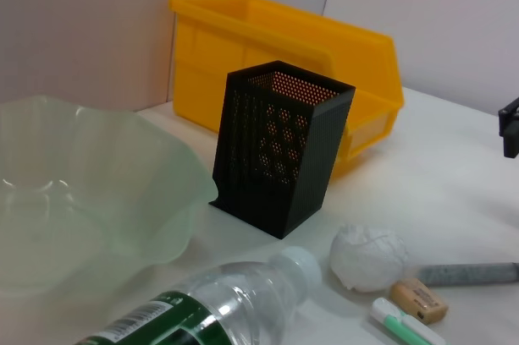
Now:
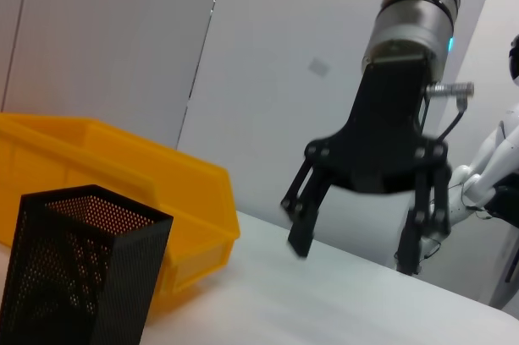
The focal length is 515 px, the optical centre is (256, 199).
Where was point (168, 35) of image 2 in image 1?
out of view
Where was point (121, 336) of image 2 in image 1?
[311, 195]
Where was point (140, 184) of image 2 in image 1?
[316, 58]
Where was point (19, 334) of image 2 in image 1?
[231, 193]
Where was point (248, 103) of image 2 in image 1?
out of view
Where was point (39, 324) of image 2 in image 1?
[247, 184]
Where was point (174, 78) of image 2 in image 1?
out of view
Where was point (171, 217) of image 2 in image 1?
[353, 88]
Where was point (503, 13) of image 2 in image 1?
out of view
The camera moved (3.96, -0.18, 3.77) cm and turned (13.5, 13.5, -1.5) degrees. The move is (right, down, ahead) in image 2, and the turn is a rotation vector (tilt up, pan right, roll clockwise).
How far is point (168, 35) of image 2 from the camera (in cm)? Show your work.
Match in image 1: out of view, so can't triangulate
Estimated depth ≈ 74.0 cm
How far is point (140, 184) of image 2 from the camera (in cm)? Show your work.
Match in image 1: (316, 58)
Lens distortion: small
Without the rotation = (316, 58) rotated by (-13.5, -13.5, 1.5) degrees = (196, 183)
Disparity in x = 196 − 140 = 56 px
Pixels from centre = 196 − 256 = -60 px
Depth = (focal length × move right − pixels from centre × move ahead) / disparity = (515 × 3.96 − (-60) × 3.77) / 56 = (2039.4 − (-226.2)) / 56 = 2265.6 / 56 = 40.5 cm
